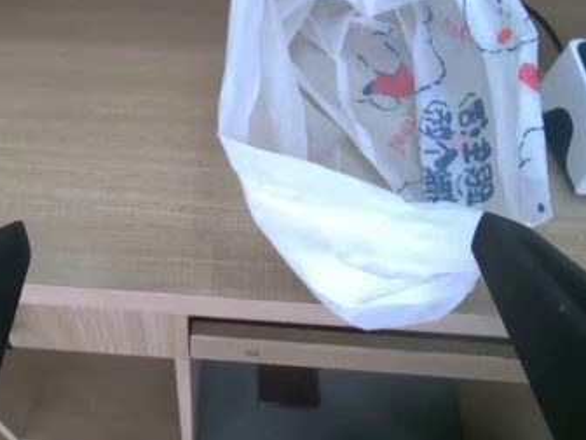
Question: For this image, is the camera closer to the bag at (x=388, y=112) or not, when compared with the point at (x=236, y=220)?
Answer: no

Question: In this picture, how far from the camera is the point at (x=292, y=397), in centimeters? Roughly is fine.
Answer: 106cm

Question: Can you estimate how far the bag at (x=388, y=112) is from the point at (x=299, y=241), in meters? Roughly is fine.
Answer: 0.21m

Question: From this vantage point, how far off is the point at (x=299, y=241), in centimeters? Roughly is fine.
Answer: 35cm

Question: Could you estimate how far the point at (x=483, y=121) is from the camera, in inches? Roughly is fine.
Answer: 18in

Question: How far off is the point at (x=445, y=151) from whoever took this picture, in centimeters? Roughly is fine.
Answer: 48cm

